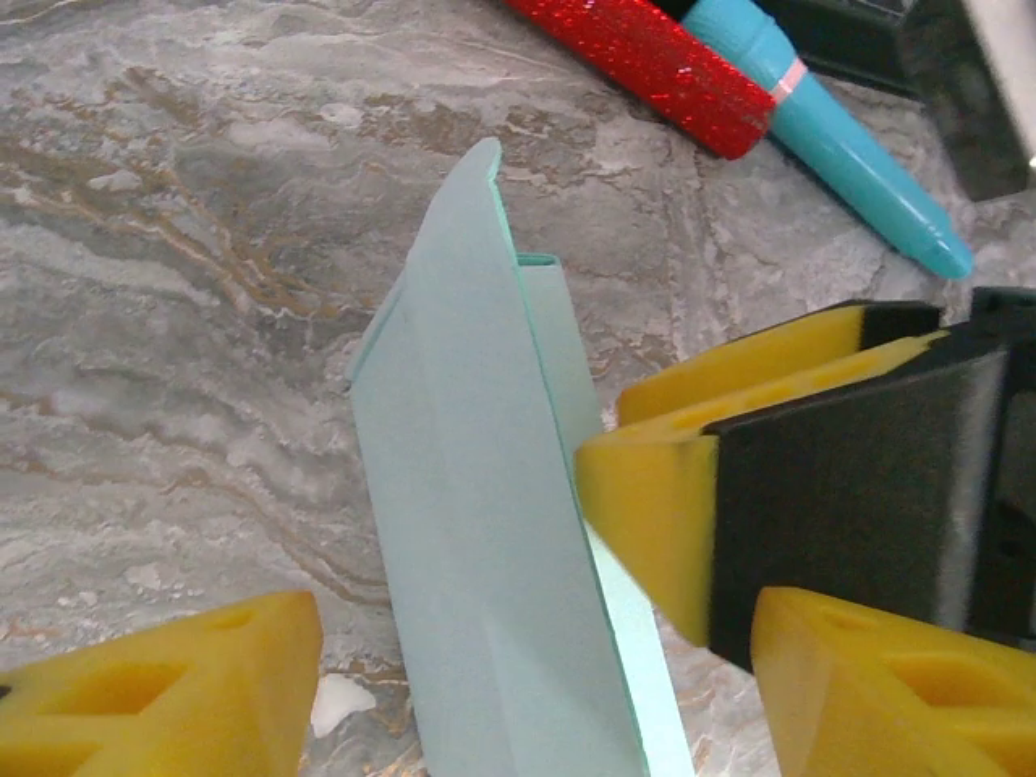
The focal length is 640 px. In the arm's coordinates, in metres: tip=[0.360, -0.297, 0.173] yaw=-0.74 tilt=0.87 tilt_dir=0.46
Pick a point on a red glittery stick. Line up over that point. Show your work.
Red glittery stick: pixel (648, 57)
Going straight down, the gripper lands at: (366, 619)
Offset right in the picture ≈ 0.111 m
Offset up in the picture ≈ 0.267 m
Picture right, in the arm's axes = (cos(yaw), sin(yaw)) = (cos(-0.74), sin(-0.74)) = (0.738, -0.674)
Picture up, in the arm's axes = (-sin(yaw), cos(yaw)) = (0.674, 0.738)
Move = offset right × picture right + offset up × picture up = 0.111 × (0.738, -0.674) + 0.267 × (0.674, 0.738) = (0.262, 0.122) m
Target = tip + move = (0.360, -0.297) + (0.262, 0.122) = (0.622, -0.175) m
Distance to move = √(0.262² + 0.122²) = 0.289 m
Lined up already (within 0.02 m)? 0.289 ≥ 0.02, so no
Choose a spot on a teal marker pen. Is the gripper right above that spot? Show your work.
Teal marker pen: pixel (842, 154)
Going straight down, the gripper lands at: (366, 619)
Offset right in the picture ≈ 0.242 m
Offset up in the picture ≈ 0.252 m
Picture right, in the arm's axes = (cos(yaw), sin(yaw)) = (cos(-0.74), sin(-0.74)) = (0.738, -0.674)
Picture up, in the arm's axes = (-sin(yaw), cos(yaw)) = (0.674, 0.738)
Move = offset right × picture right + offset up × picture up = 0.242 × (0.738, -0.674) + 0.252 × (0.674, 0.738) = (0.348, 0.023) m
Target = tip + move = (0.360, -0.297) + (0.348, 0.023) = (0.708, -0.274) m
Distance to move = √(0.348² + 0.023²) = 0.349 m
Lined up (within 0.02 m)? 0.349 ≥ 0.02, so no
